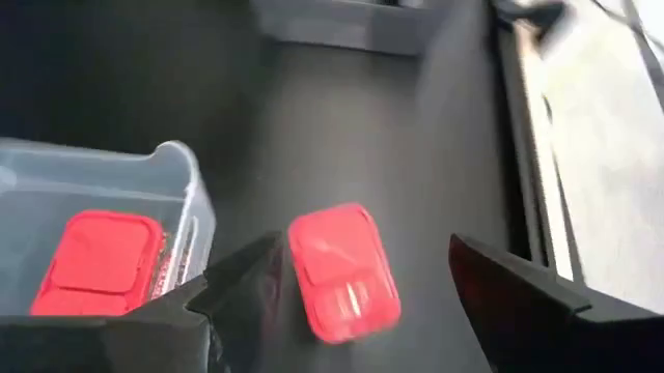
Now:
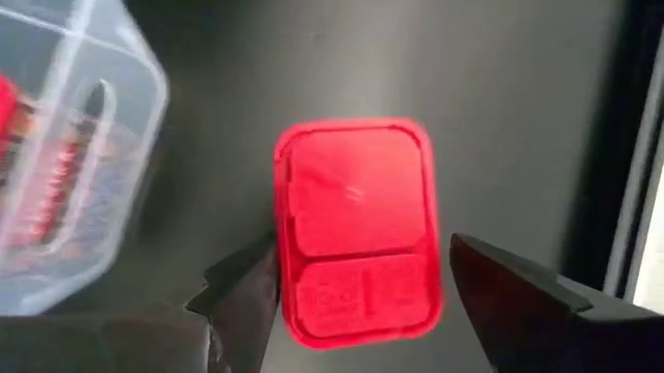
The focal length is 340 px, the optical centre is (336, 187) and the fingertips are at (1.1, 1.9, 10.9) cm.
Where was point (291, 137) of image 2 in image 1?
[295, 225]
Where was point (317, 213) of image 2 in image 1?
[317, 262]
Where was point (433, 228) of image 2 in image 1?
[380, 259]
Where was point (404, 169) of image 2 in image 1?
[360, 232]
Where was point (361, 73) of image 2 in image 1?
[336, 186]
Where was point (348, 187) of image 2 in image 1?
[331, 246]
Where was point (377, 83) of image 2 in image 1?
[347, 190]
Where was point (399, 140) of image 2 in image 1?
[355, 217]
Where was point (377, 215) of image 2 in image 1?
[349, 257]
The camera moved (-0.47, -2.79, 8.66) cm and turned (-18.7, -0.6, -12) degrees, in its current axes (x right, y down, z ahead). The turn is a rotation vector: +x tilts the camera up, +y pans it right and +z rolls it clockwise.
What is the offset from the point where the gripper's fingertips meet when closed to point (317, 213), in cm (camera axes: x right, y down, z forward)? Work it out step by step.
Match in image 1: (317, 262)
Lens distortion: small
Corrected for the turn = (317, 262) rotated by (18.7, 0.6, 12) degrees = (317, 145)
Shift in y = 145 - 213 = -68 px
Pixels from centre = 145 - 187 = -42 px
Depth = (focal length · move down - pixels from centre · move ahead) / shift = (340 · (-2.79) - (-42) · 8.66) / (-68) = (-948.6 - (-363.72)) / (-68) = -584.88 / (-68) = 8.6 cm
Right of the camera = (x - centre x) · depth / focal length = (317 - 336) · 8.6 / 340 = -0.5 cm
Down from the camera = (y - centre y) · depth / focal length = (213 - 187) · 8.6 / 340 = 0.7 cm
From the fingertips = (right, down, depth) - fingertips = (-0.5, 0.7, 8.6) - (1.1, 1.9, 10.9) = (-1.6, -1.2, -2.3) cm
If I closed now, would that point be between the fingertips? no
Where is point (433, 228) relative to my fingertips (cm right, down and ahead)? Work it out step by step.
Match in image 1: (380, 259)
Lens distortion: small
Corrected for the turn = (380, 259) rotated by (18.7, 0.6, 12) degrees = (379, 155)
Shift in y = 155 - 228 = -73 px
Pixels from centre = 155 - 187 = -32 px
Depth = (focal length · move down - pixels from centre · move ahead) / shift = (340 · (-2.79) - (-32) · 8.66) / (-73) = (-948.6 - (-277.12)) / (-73) = -671.48 / (-73) = 9.2 cm
Right of the camera = (x - centre x) · depth / focal length = (433 - 336) · 9.2 / 340 = 2.6 cm
Down from the camera = (y - centre y) · depth / focal length = (228 - 187) · 9.2 / 340 = 1.1 cm
From the fingertips = (right, down, depth) - fingertips = (2.6, 1.1, 9.2) - (1.1, 1.9, 10.9) = (1.5, -0.8, -1.7) cm
If I closed now, would that point be between the fingertips? maybe
